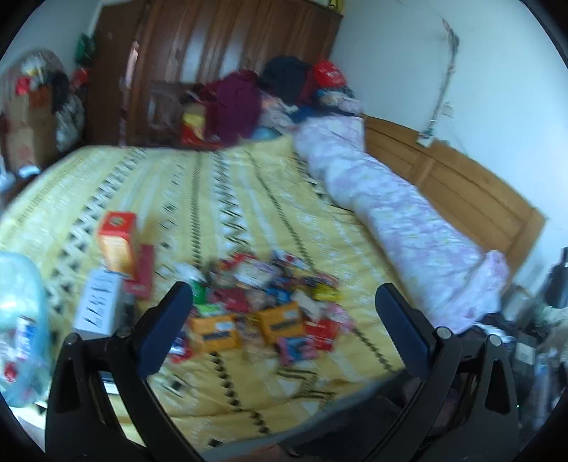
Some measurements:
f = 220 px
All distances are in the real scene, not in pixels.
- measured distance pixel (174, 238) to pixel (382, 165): 37.0 inches
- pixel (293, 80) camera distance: 60.3 inches
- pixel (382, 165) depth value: 37.1 inches
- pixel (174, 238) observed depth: 23.4 inches
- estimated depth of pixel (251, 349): 15.1 inches
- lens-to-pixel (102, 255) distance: 17.2 inches
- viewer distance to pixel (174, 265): 20.2 inches
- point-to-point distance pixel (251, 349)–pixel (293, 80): 73.3 inches
